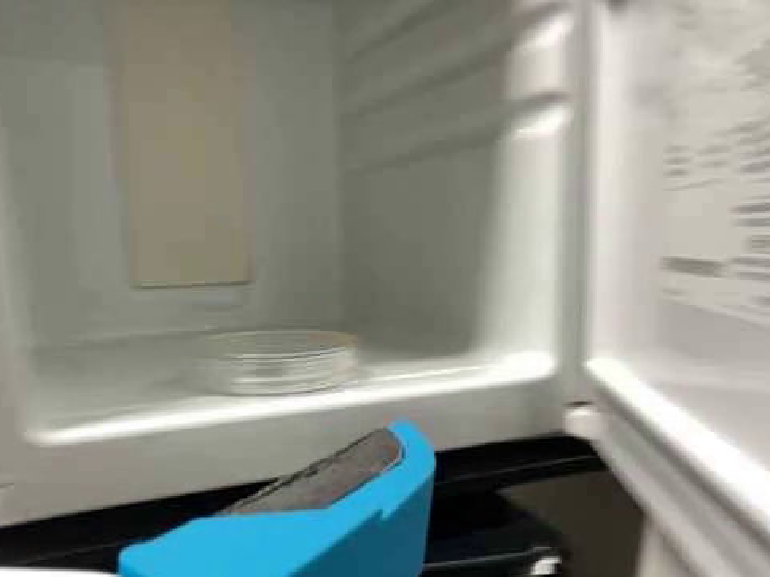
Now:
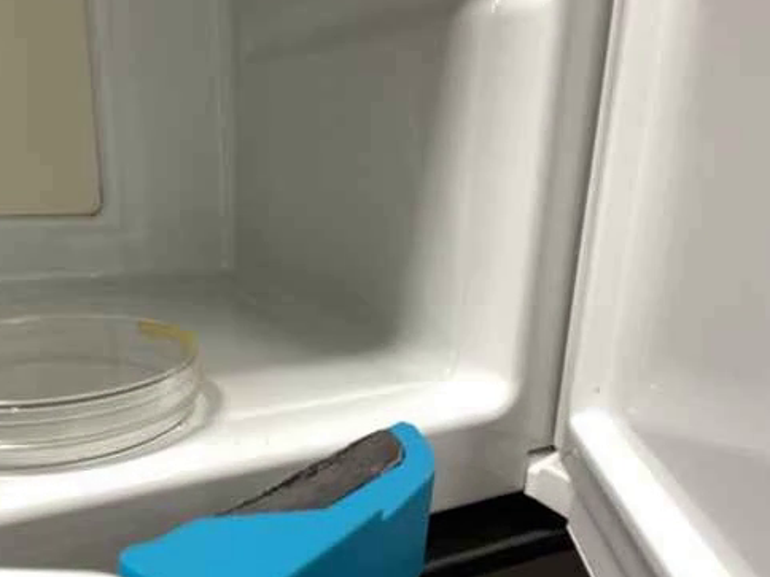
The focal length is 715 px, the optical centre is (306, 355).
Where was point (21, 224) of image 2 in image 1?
[197, 285]
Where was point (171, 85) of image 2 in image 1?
[302, 186]
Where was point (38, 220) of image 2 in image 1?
[209, 282]
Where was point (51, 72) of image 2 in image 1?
[223, 180]
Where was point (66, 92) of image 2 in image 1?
[232, 194]
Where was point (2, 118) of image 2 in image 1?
[189, 212]
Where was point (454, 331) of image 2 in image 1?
[511, 332]
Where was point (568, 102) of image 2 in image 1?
[572, 187]
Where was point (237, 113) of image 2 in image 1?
[349, 203]
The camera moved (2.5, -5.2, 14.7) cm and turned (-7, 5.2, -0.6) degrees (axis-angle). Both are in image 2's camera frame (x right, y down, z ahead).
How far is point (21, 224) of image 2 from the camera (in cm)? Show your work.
In image 1: (197, 285)
Lens distortion: small
Corrected for the turn = (197, 285) rotated by (7, -5.2, 0.6) degrees = (128, 192)
Disparity in x = 128 − 21 = 107 px
Pixels from centre = 128 − 306 = -178 px
Depth = (focal length × move right − pixels from centre × move ahead) ÷ disparity = (715 × 2.5 − (-178) × 14.7) ÷ 107 = (1787.5 − (-2616.6)) ÷ 107 = 4404.1 ÷ 107 = 41.2 cm
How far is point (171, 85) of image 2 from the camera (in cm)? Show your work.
In image 1: (302, 186)
Lens distortion: small
Corrected for the turn = (302, 186) rotated by (7, -5.2, 0.6) degrees = (238, 89)
Disparity in x = 238 − 171 = 67 px
Pixels from centre = 238 − 306 = -68 px
Depth = (focal length × move right − pixels from centre × move ahead) ÷ disparity = (715 × 2.5 − (-68) × 14.7) ÷ 67 = (1787.5 − (-999.6)) ÷ 67 = 2787.1 ÷ 67 = 41.6 cm
